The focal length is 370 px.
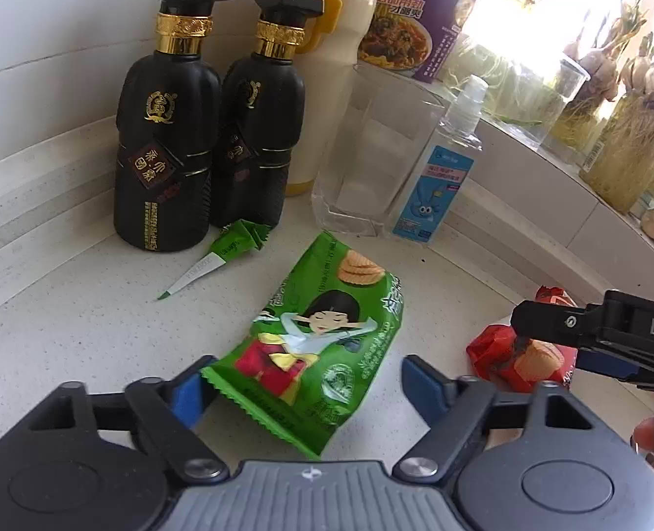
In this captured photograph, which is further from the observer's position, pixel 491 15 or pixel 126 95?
pixel 491 15

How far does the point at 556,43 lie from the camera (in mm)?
182

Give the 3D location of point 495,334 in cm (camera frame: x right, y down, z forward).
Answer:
(9.6, 3.8, 18.8)

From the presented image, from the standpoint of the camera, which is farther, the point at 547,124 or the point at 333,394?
the point at 547,124

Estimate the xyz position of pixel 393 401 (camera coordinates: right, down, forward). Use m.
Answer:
(0.032, 0.065, 0.164)

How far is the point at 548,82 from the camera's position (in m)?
0.196

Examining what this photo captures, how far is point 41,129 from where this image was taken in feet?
0.427

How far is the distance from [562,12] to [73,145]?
0.319 metres

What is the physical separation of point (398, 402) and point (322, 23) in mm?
210

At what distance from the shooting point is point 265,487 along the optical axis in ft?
0.181

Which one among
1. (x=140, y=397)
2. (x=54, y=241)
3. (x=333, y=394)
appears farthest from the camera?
(x=54, y=241)

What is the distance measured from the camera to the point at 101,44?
133 millimetres

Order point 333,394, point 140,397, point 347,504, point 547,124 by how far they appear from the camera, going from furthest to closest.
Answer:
point 547,124, point 333,394, point 140,397, point 347,504

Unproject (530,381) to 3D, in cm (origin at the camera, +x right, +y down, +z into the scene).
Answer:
(11.5, 6.4, 17.4)

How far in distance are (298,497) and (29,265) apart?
18.1cm

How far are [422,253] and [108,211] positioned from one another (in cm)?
21.6

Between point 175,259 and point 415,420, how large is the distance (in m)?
0.151

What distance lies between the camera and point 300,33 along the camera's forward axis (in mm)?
163

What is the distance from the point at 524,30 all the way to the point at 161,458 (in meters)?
0.293

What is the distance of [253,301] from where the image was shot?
7.20 inches

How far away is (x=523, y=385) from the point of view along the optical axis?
177 millimetres

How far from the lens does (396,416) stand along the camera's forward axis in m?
0.159

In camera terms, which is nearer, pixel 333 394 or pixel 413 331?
pixel 333 394
